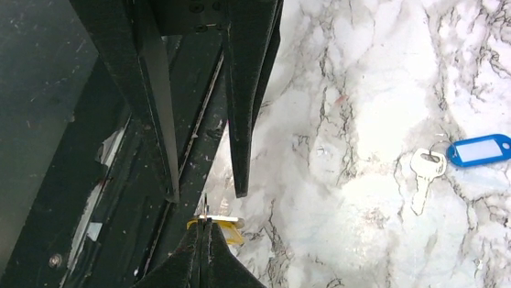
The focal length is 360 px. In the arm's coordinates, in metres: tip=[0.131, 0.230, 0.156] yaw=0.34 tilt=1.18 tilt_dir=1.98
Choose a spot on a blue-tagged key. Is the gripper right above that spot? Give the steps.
Blue-tagged key: pixel (491, 149)
Where the gripper would land: (242, 263)
Error right in the picture ≈ 0.196 m
Error up in the picture ≈ 0.080 m
Picture right, in the arm's axes = (cos(yaw), sin(yaw)) = (cos(0.34), sin(0.34)) = (0.943, 0.333)
Picture up, in the arm's axes = (-sin(yaw), cos(yaw)) = (-0.333, 0.943)
Move = error right × picture right + error up × picture up = 0.196 × (0.943, 0.333) + 0.080 × (-0.333, 0.943) = (0.158, 0.141) m
Goal = tip + move = (0.131, 0.230) + (0.158, 0.141) = (0.289, 0.371) m
Distance to move = √(0.158² + 0.141²) = 0.212 m
Lined up (within 0.02 m)? 0.212 ≥ 0.02, so no
